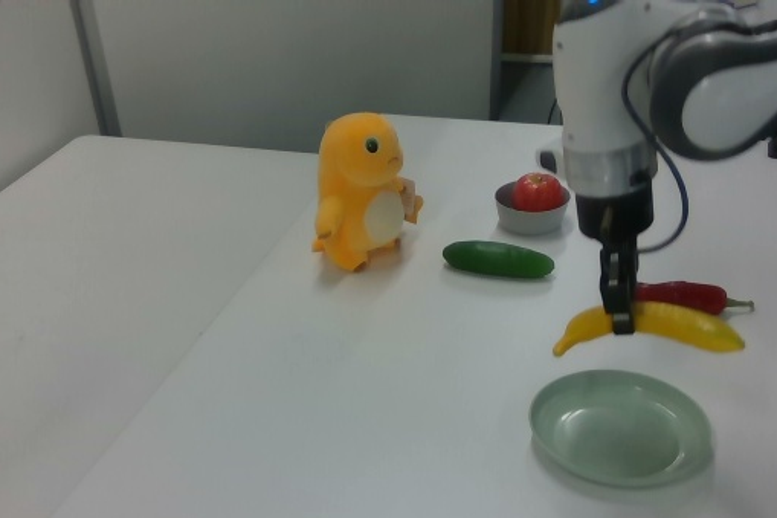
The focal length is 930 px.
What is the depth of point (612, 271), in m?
0.95
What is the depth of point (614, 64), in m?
0.84
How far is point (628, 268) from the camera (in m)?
0.97
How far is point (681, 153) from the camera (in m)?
0.81
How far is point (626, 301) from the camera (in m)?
0.96
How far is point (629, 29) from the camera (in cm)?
82.6
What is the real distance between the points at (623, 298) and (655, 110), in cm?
22.4
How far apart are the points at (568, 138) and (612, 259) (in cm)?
13.6
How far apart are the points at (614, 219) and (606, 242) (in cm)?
2.7
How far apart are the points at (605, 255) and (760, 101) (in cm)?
23.6
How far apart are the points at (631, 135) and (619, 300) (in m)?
0.17
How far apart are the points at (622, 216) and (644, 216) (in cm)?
2.7
